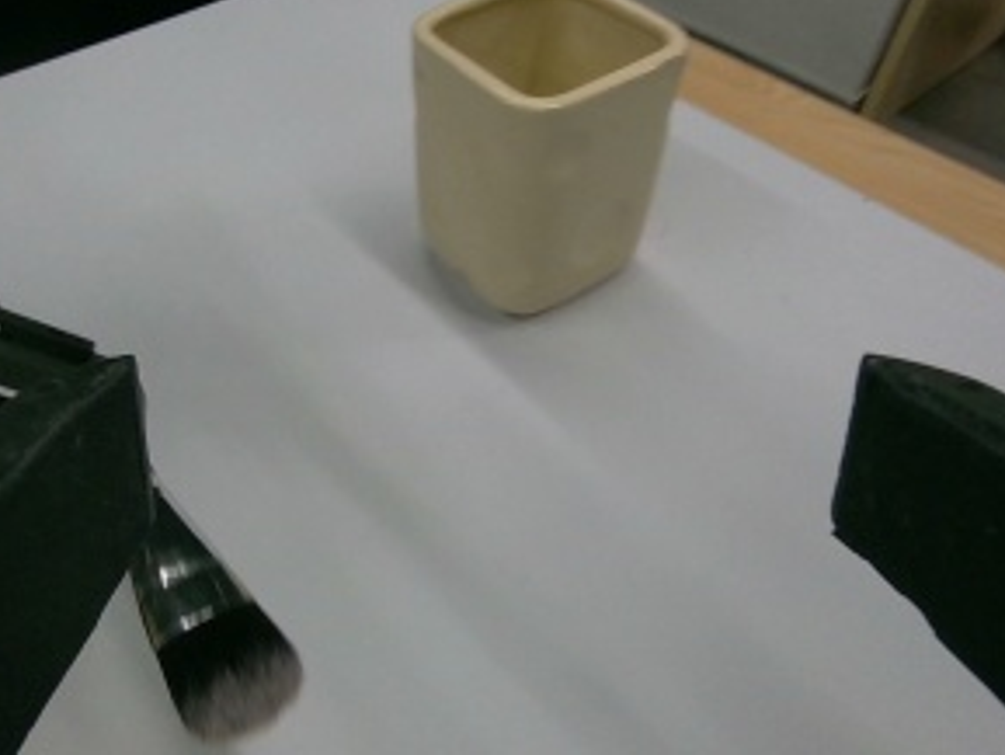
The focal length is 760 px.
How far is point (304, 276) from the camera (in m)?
0.35
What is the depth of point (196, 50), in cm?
48.4
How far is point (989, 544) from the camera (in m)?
0.07
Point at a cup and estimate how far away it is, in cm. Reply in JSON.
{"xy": [547, 60], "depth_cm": 32.1}
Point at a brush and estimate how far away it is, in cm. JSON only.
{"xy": [224, 652], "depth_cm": 22.2}
